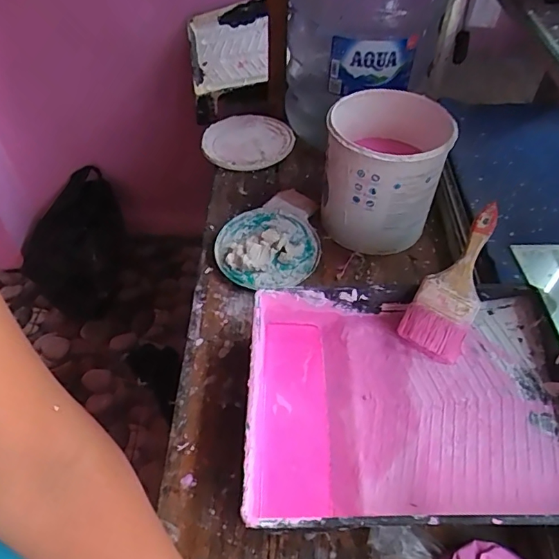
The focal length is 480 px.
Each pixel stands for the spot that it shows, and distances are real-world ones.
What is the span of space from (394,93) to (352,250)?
0.247 m

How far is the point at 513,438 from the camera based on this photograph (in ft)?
1.641

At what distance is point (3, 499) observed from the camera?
0.252 metres

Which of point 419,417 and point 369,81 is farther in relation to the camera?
point 369,81

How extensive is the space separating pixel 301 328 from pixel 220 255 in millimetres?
182

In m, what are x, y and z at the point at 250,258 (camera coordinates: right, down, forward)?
(-0.044, -0.031, 0.711)

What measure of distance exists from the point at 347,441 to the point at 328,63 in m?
0.589

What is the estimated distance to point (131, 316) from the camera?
151.7 centimetres

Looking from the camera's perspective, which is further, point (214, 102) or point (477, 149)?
point (214, 102)

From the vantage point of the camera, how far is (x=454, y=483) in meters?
0.478

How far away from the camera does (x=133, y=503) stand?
30.0 cm

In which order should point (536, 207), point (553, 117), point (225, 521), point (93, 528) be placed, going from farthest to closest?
point (553, 117)
point (536, 207)
point (225, 521)
point (93, 528)

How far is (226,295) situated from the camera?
698mm

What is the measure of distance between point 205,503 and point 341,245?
44.2cm

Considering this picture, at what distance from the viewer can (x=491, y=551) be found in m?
0.457

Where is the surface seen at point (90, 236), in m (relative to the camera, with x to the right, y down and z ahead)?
(-0.621, -0.142, 1.567)

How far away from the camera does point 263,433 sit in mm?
557

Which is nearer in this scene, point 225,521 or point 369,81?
point 225,521

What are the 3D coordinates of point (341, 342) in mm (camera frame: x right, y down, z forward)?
(78, 79, 602)

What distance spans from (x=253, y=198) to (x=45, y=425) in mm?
636

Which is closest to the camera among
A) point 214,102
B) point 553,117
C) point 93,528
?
point 93,528

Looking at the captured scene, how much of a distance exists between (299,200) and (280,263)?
0.147 m

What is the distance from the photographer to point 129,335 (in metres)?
1.496
